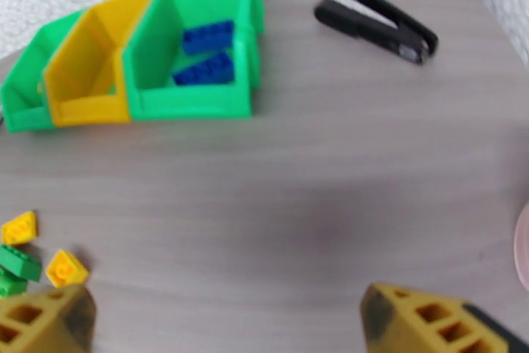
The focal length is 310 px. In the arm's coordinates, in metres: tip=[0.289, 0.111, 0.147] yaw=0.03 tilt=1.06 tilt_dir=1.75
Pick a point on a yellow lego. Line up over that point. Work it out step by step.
Yellow lego: at (64, 269)
Where the gripper would land: (285, 317)
Offset right in the picture: about -0.197 m
Offset up in the picture: about 0.034 m
Picture right, in the arm's axes = (cos(yaw), sin(yaw)) = (cos(0.03), sin(0.03)) = (1.000, 0.030)
Picture up, in the arm's axes = (-sin(yaw), cos(yaw)) = (-0.030, 1.000)
Move = offset right * picture right + offset up * picture up = -0.197 * (1.000, 0.030) + 0.034 * (-0.030, 1.000) = (-0.198, 0.028) m
New position = tip + move = (0.289, 0.111) + (-0.198, 0.028) = (0.091, 0.139) m
Distance to move = sqrt((-0.198)^2 + 0.028^2) = 0.200 m
Lined up before the move (within 0.02 m)? 0.200 >= 0.02, so no
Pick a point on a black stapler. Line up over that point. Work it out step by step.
Black stapler: at (403, 35)
Where the gripper would land: (285, 317)
Offset right in the picture: about 0.159 m
Offset up in the picture: about 0.243 m
Picture right, in the arm's axes = (cos(yaw), sin(yaw)) = (cos(0.03), sin(0.03)) = (1.000, 0.030)
Picture up, in the arm's axes = (-sin(yaw), cos(yaw)) = (-0.030, 1.000)
Move = offset right * picture right + offset up * picture up = 0.159 * (1.000, 0.030) + 0.243 * (-0.030, 1.000) = (0.152, 0.248) m
New position = tip + move = (0.289, 0.111) + (0.152, 0.248) = (0.441, 0.359) m
Distance to move = sqrt(0.152^2 + 0.248^2) = 0.291 m
Lined up before the move (within 0.02 m)? 0.291 >= 0.02, so no
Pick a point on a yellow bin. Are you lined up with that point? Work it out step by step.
Yellow bin: at (83, 76)
Where the gripper would land: (285, 317)
Offset right in the picture: about -0.228 m
Offset up in the picture: about 0.275 m
Picture right, in the arm's axes = (cos(yaw), sin(yaw)) = (cos(0.03), sin(0.03)) = (1.000, 0.030)
Picture up, in the arm's axes = (-sin(yaw), cos(yaw)) = (-0.030, 1.000)
Move = offset right * picture right + offset up * picture up = -0.228 * (1.000, 0.030) + 0.275 * (-0.030, 1.000) = (-0.236, 0.268) m
New position = tip + move = (0.289, 0.111) + (-0.236, 0.268) = (0.053, 0.379) m
Distance to move = sqrt((-0.236)^2 + 0.268^2) = 0.357 m
Lined up (within 0.02 m)? 0.357 >= 0.02, so no
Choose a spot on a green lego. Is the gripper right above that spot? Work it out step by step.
Green lego: at (23, 266)
Where the gripper would land: (285, 317)
Offset right in the picture: about -0.254 m
Offset up in the picture: about 0.029 m
Picture right, in the arm's axes = (cos(yaw), sin(yaw)) = (cos(0.03), sin(0.03)) = (1.000, 0.030)
Picture up, in the arm's axes = (-sin(yaw), cos(yaw)) = (-0.030, 1.000)
Move = offset right * picture right + offset up * picture up = -0.254 * (1.000, 0.030) + 0.029 * (-0.030, 1.000) = (-0.255, 0.021) m
New position = tip + move = (0.289, 0.111) + (-0.255, 0.021) = (0.034, 0.132) m
Distance to move = sqrt((-0.255)^2 + 0.021^2) = 0.256 m
Lined up (within 0.02 m)? 0.256 >= 0.02, so no
